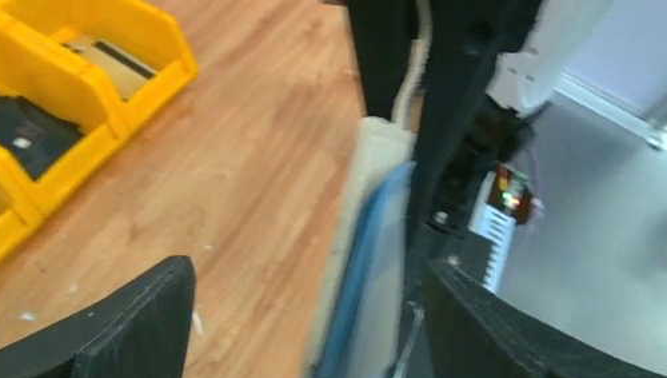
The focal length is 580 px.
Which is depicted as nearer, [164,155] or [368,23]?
[368,23]

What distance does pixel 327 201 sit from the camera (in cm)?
62.1

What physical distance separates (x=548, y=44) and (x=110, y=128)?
0.403 m

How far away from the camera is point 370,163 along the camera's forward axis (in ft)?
0.483

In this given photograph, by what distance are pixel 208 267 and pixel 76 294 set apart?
117 mm

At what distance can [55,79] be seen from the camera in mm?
528

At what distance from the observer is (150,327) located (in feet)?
0.332

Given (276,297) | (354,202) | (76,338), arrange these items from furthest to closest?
(276,297)
(354,202)
(76,338)

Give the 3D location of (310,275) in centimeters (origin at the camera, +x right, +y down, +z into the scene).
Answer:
(-2.4, 8.4, 56.3)

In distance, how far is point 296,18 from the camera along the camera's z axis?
785 mm

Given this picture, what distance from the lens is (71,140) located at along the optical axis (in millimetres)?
543

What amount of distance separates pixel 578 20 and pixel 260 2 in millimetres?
445

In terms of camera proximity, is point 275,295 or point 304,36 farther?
point 304,36

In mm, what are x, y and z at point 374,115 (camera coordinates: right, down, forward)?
(12, -22, 174)

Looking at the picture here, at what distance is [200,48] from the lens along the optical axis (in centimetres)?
69.5

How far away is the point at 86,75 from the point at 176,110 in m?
0.127

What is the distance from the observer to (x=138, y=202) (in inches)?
21.64

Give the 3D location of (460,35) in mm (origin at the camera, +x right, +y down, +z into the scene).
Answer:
(34, -41, 155)

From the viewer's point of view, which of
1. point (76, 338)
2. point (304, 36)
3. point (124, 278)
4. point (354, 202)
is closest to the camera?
point (76, 338)

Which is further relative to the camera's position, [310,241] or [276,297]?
[310,241]

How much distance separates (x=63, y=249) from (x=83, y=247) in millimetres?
17

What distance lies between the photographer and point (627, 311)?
2.171ft

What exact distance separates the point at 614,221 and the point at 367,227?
69.6 centimetres
